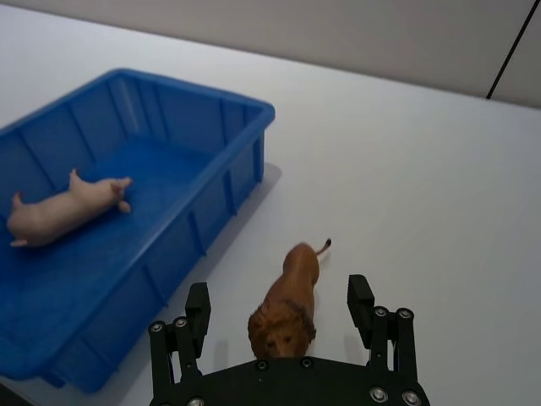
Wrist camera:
(1) Estimate the distance between the camera and the brown lion doll at pixel (x=287, y=296).
Solution: Depth: 16.6 centimetres.
(2) Pixel (x=469, y=296) or pixel (x=492, y=234): which one is nearer the camera?
Solution: Looks like pixel (x=469, y=296).
(3) The box floor at pixel (x=84, y=261) vs pixel (x=468, y=85): is the first one farther from the camera? Reply YES or NO.
Solution: NO
(4) Estimate depth: pixel (x=506, y=230).
Solution: Somewhere near 27.7 centimetres.
(5) Work out how far pixel (x=379, y=316) is from the camera's viewpoint.
Solution: Depth: 14.8 centimetres.
(6) Looking at this photo, would you say pixel (x=119, y=297) is nearer to the camera than pixel (x=321, y=337)? Reply YES or NO.
Solution: YES
(7) How far from pixel (x=506, y=230) is the brown lion doll at pixel (x=287, y=296)?
Solution: Roughly 22.2 centimetres in a straight line.
(8) Between the box floor at pixel (x=84, y=261) and pixel (x=379, y=316), how far is it?
Solution: Around 21.8 centimetres, point to point.
